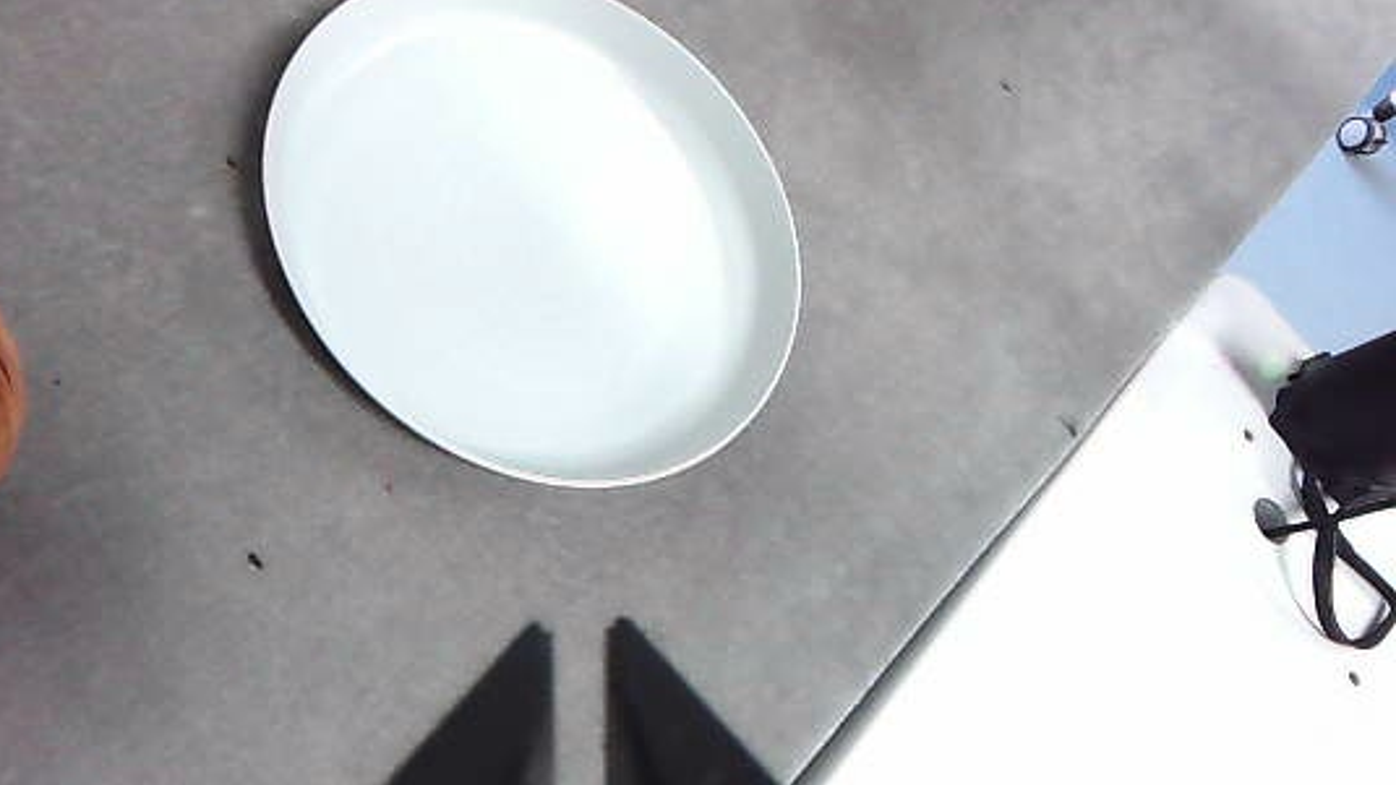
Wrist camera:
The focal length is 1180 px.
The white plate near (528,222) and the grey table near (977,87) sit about 24.6 cm from each other.
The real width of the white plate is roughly 18.8 cm.
